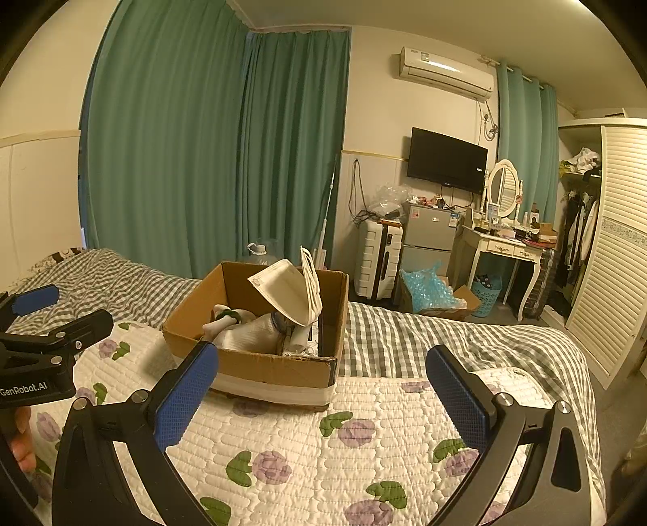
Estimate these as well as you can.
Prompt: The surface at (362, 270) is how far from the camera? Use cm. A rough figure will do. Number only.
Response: 180

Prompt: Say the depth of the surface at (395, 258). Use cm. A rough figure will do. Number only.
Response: 173

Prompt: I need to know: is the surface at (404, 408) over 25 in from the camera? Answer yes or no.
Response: No

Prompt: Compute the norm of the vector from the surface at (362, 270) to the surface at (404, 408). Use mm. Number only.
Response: 1537

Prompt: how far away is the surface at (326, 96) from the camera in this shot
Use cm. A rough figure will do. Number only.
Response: 178

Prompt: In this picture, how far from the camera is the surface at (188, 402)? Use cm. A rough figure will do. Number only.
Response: 7

